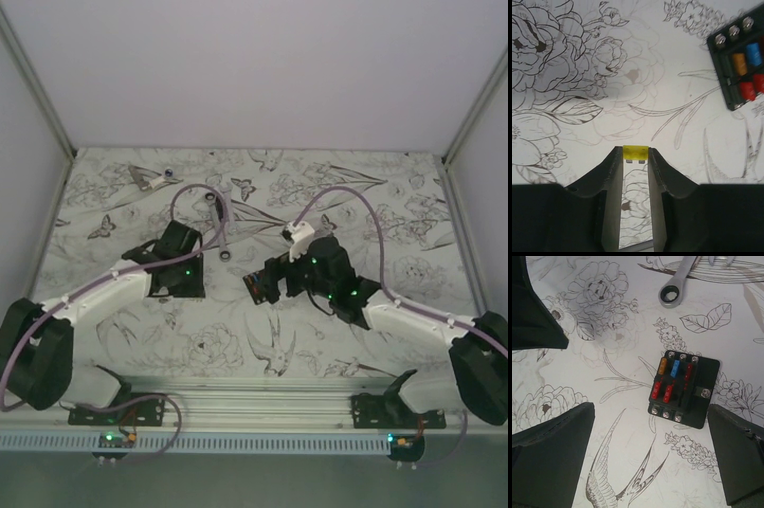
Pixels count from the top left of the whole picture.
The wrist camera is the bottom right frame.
the fuse box at [683, 390] sideways distance from gripper ... right by 4.0 centimeters
end effector approach distance the fuse box at [683, 390] ... 6.4 centimeters
